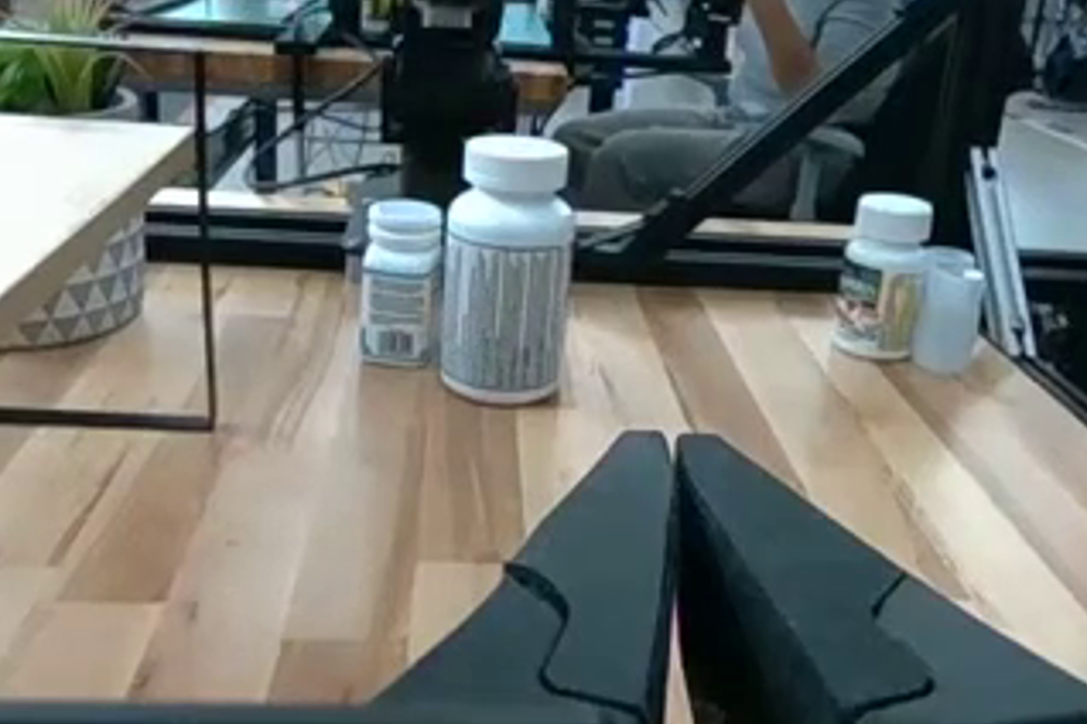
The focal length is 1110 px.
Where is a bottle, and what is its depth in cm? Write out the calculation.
Location: (507, 271)
Edges: (493, 400), (519, 138)
Span in the image = √((519 − 493)² + (400 − 138)²) = 263 px
True span ≈ 13.8 cm
Depth = focal length × true span ÷ span in the image = 1110 × 13.8 ÷ 263 = 58.2 cm
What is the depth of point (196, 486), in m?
0.484
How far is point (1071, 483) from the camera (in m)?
0.555
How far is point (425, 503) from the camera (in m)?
0.487
